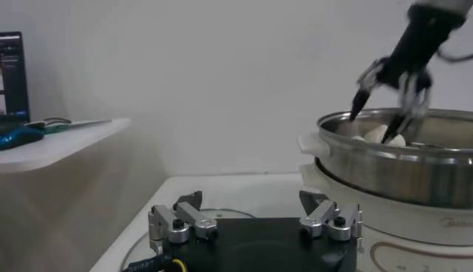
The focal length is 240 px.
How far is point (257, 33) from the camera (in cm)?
66.4
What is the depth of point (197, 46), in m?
0.685
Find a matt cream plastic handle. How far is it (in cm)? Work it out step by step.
Position in the image: (312, 145)
Edges: (298, 145), (328, 145)
Size in the image = 328 - 298 = 30 px
Physical size: about 4.7 cm
Depth = focal length * physical size / size in the image = 240 * 4.7 / 30 = 37.6 cm
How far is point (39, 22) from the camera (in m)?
0.696
